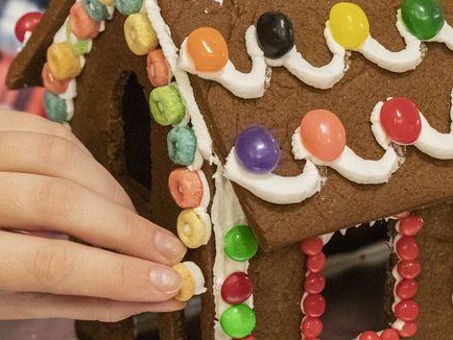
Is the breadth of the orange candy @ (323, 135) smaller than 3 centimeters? Yes.
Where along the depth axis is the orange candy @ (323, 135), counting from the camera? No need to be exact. It's roughly 58 centimeters from the lens.
